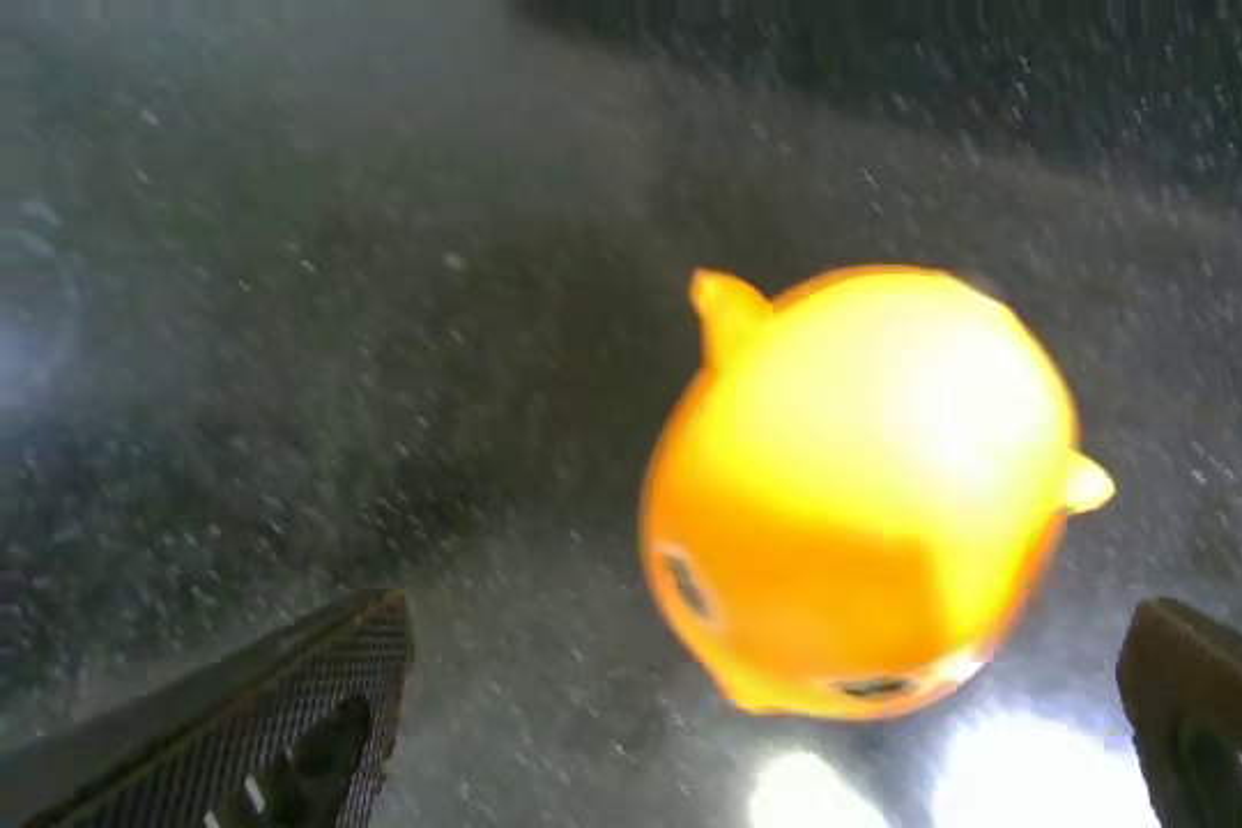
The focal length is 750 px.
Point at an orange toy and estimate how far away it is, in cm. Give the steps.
Location: (870, 474)
Opposite edges: (877, 267), (877, 716)
Span in the image = 716 − 267 = 449 px
Real span ≈ 6.5 cm
Depth = focal length × real span / span in the image = 750 × 6.5 / 449 = 10.9 cm
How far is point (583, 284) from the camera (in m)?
0.243
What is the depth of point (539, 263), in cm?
24.6
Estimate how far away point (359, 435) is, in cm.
24.4
